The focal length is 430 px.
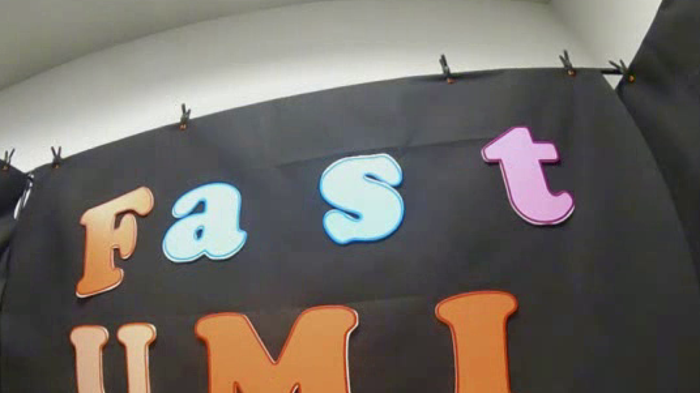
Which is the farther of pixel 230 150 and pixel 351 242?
pixel 230 150

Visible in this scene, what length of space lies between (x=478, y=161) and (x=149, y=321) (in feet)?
2.68

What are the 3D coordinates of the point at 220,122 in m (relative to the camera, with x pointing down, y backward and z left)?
(-0.245, -1.128, 0.347)

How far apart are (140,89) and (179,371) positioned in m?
1.65

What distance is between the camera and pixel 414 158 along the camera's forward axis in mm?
934

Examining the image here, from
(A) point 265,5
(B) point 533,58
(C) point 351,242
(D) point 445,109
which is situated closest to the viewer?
(C) point 351,242

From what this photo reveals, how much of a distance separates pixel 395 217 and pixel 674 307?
25.03 inches

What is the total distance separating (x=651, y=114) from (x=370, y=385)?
105.5cm

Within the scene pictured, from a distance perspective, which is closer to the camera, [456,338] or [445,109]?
[456,338]

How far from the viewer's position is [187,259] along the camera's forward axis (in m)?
0.87

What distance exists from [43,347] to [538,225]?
122.2 centimetres

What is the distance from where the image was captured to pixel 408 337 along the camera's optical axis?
71.0cm

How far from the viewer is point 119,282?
87.9cm

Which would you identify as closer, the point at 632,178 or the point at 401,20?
the point at 632,178

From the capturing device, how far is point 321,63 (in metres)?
1.80

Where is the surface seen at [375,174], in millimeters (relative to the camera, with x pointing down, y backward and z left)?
(-56, -920, -55)

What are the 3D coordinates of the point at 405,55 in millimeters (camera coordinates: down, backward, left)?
(-729, -1811, -252)

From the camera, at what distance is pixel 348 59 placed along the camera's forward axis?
1.81 metres

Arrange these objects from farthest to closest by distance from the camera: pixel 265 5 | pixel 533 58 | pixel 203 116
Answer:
pixel 265 5, pixel 533 58, pixel 203 116

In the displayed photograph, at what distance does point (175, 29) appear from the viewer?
212.5 centimetres

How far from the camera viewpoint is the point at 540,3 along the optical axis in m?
2.13

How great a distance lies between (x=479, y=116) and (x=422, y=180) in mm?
268

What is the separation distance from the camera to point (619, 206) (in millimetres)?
811
